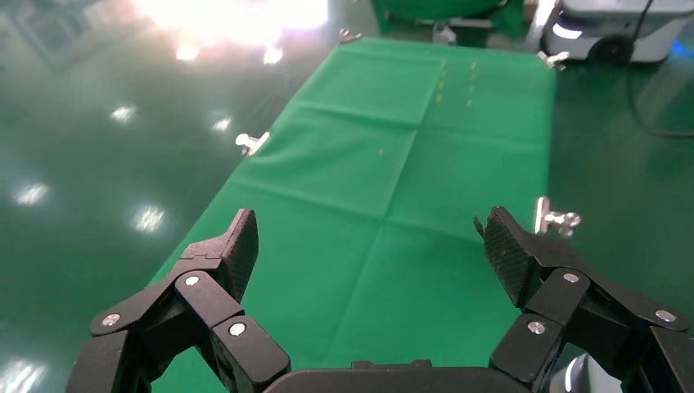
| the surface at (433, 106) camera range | 82.9 centimetres |
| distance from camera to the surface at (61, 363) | 49.8 centimetres |
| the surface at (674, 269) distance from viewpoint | 58.9 centimetres |
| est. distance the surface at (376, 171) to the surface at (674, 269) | 53.1 centimetres |
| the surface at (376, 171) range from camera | 70.4 centimetres |
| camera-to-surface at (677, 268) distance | 59.1 centimetres |
